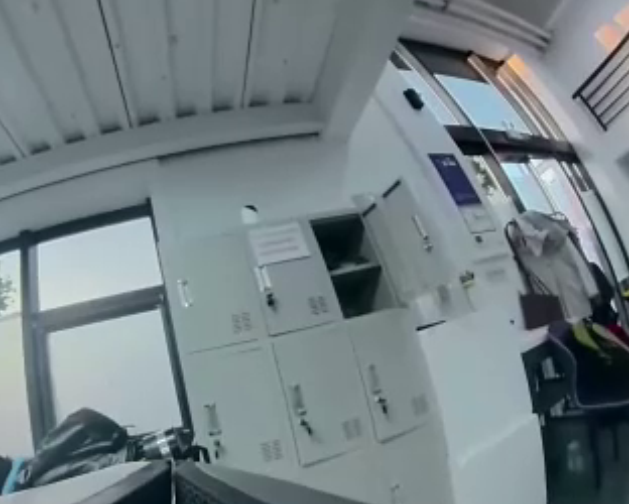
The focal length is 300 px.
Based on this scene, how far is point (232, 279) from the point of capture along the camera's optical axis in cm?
109.3

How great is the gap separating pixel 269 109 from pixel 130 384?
1989mm

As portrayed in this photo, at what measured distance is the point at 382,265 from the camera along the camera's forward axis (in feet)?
4.473

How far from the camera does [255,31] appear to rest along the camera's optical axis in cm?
156.0

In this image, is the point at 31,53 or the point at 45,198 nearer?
the point at 31,53

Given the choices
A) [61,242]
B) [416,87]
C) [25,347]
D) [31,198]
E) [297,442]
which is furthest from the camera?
[416,87]

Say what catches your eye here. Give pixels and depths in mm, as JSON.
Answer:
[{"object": "umbrella", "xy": [71, 444], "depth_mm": 168}]

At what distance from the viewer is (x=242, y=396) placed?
3.020 ft

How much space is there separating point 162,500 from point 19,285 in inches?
86.45

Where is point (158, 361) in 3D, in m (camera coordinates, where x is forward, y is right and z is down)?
(1.479, -0.847, 0.618)

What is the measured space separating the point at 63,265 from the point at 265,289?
1.452m

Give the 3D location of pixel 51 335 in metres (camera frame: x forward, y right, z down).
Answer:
(1.297, -1.527, 0.469)

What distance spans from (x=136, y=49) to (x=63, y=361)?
72.24 inches

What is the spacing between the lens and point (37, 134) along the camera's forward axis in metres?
1.300

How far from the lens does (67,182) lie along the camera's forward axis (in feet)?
4.879

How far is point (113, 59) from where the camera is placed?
1.269m

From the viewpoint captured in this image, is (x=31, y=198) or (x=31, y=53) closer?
(x=31, y=53)

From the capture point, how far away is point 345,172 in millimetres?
2177
